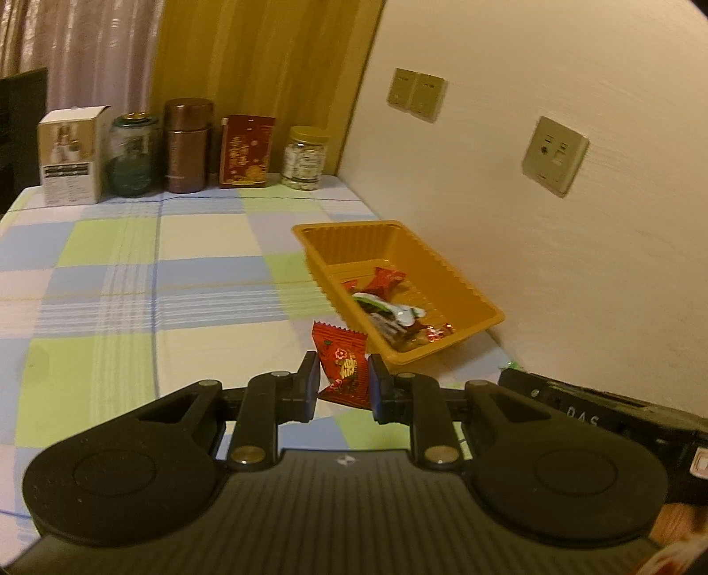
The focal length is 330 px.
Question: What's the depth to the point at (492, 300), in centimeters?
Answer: 49.0cm

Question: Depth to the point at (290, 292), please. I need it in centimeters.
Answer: 46.8cm

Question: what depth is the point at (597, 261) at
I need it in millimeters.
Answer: 329mm

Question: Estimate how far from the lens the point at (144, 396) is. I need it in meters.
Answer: 0.281m

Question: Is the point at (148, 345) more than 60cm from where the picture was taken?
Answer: nope

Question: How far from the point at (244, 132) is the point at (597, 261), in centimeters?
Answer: 66.9cm

